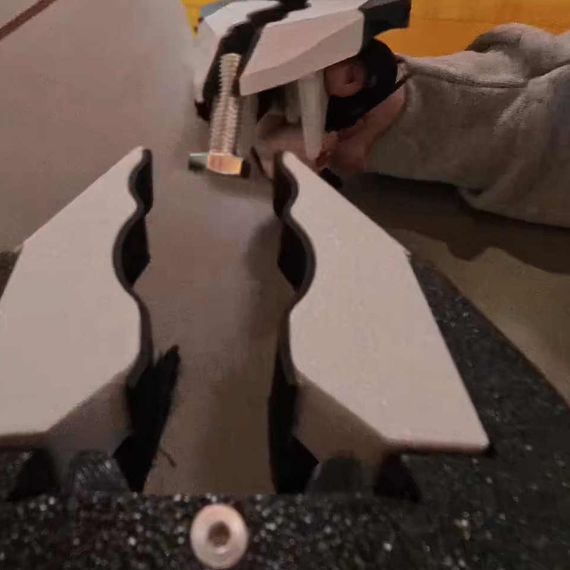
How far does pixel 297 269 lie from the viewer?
0.346 feet

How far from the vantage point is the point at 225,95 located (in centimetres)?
13.4

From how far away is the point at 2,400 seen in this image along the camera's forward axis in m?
0.065

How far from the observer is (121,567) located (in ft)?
0.167

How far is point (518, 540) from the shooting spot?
0.063 metres

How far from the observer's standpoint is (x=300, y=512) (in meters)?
0.057

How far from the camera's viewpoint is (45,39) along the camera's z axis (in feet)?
1.346
